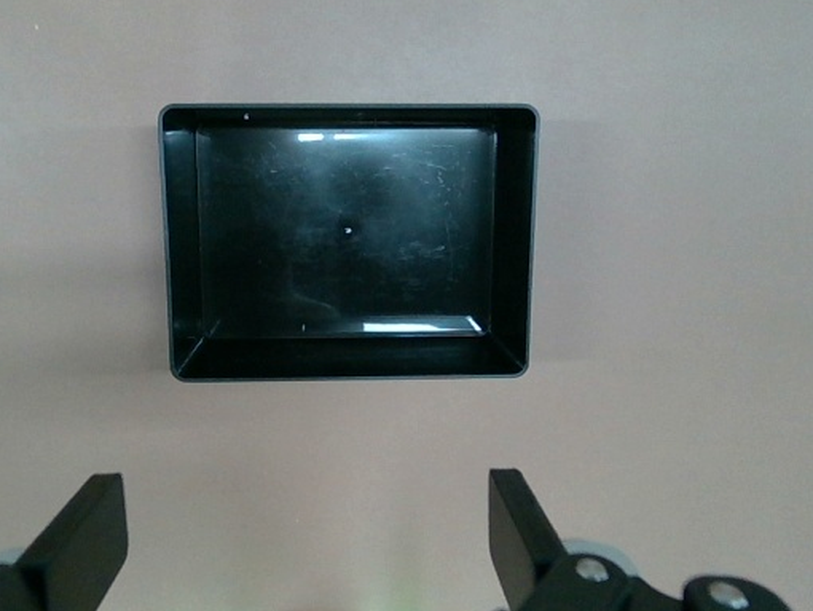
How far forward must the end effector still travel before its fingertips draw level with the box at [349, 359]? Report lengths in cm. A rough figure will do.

42

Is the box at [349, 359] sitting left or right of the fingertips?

right

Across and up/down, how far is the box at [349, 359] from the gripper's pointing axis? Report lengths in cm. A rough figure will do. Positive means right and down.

2, 9

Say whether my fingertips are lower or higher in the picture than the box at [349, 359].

lower

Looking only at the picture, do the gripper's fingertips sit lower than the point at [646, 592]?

no

